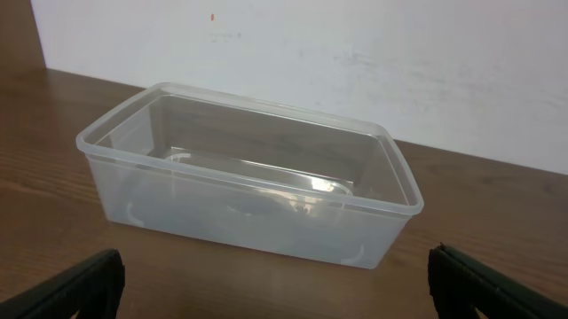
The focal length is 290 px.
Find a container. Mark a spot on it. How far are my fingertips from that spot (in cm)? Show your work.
Where the fingertips would meet: at (283, 262), depth ≈ 9.5 cm
Container: at (240, 196), depth ≈ 25.8 cm
Ahead = object depth − fingertip depth = 25.8 − 9.5 = 16.3 cm
Right of the fingertips ≈ -4.0 cm
Down from the fingertips ≈ -0.2 cm
Straight-line distance = √(ahead² + right² + down²) = √(16.3² + (-4.0)² + (-0.2)²) = 16.8 cm
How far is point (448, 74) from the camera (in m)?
0.548
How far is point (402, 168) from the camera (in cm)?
30.3
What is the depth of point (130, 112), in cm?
32.2
